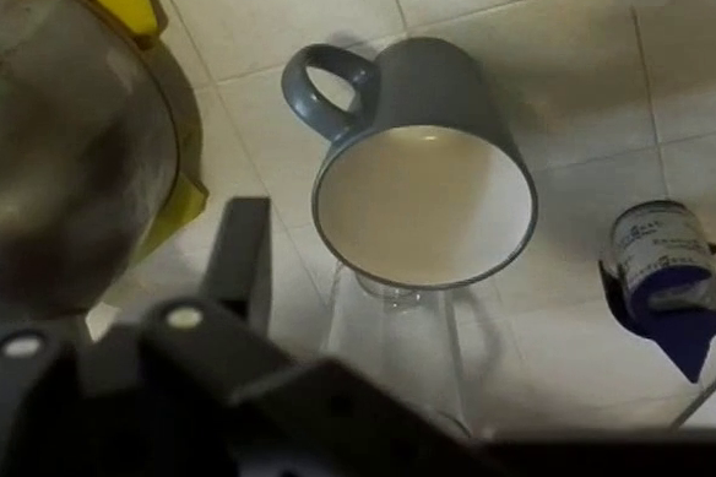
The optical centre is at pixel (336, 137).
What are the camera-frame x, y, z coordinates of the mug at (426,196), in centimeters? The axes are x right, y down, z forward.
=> (4.0, 2.7, 40.1)
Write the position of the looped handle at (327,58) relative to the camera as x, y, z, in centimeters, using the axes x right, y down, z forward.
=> (-0.3, -3.6, 41.5)
